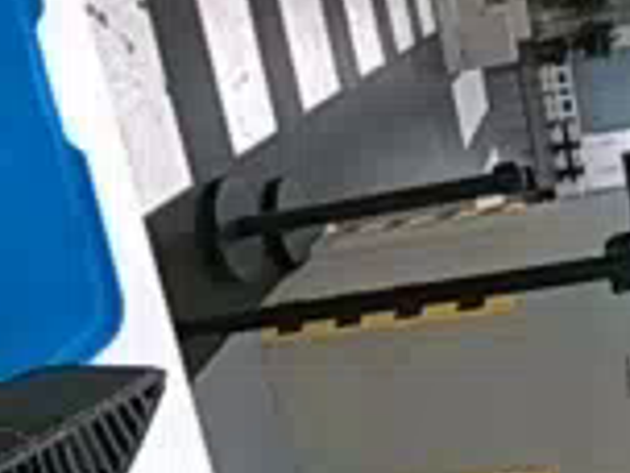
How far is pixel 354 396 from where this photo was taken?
284.4 centimetres

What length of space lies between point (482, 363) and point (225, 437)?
0.760 meters

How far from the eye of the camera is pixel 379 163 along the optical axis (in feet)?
14.782

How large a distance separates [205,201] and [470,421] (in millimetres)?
1033

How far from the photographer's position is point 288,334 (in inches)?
111.97

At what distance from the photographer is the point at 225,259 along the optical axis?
2719mm

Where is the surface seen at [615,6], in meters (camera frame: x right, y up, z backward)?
(4.464, 3.425, -12.618)

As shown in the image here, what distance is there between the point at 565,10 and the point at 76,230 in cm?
1324.0

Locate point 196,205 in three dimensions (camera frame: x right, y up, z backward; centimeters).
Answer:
(-31.8, 9.4, -262.8)

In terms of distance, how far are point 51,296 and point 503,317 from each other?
2180mm

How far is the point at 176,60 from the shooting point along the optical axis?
259.5 cm

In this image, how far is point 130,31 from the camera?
2.368 metres

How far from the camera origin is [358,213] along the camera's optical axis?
2648 millimetres

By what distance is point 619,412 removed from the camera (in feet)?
8.613

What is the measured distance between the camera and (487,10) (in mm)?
7580

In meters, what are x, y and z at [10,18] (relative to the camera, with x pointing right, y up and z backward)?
(-0.174, 0.129, -0.551)
